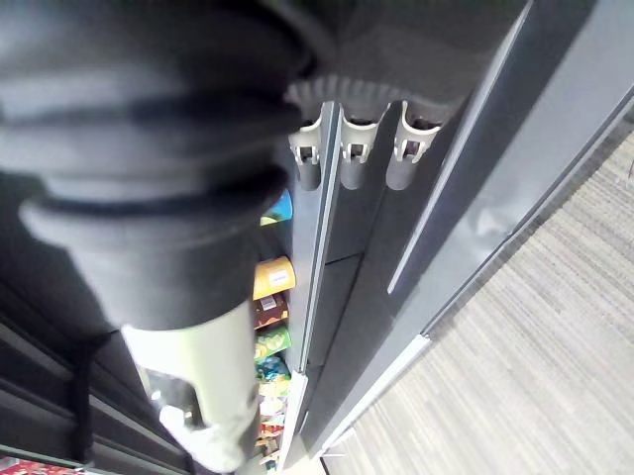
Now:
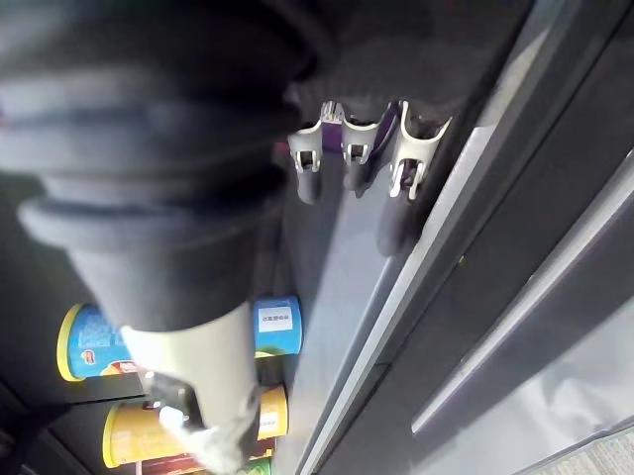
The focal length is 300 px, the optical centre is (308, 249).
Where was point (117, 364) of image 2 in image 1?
hidden
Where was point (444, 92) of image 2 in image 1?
on the gripper
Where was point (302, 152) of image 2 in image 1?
on the gripper
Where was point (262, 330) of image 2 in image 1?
hidden
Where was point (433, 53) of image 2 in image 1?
on the gripper
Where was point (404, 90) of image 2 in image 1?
on the gripper
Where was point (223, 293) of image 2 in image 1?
on the gripper
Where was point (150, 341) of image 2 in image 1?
on the gripper
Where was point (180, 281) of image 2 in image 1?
on the gripper
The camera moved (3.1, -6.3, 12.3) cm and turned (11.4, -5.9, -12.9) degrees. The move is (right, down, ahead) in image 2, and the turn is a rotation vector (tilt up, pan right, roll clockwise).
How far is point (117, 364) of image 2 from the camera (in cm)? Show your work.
Match in image 1: hidden, so can't triangulate
Estimated depth ≈ 28.5 cm
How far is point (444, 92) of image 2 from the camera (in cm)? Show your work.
Match in image 1: it moves with the camera, so can't triangulate
Estimated depth ≈ 7.7 cm
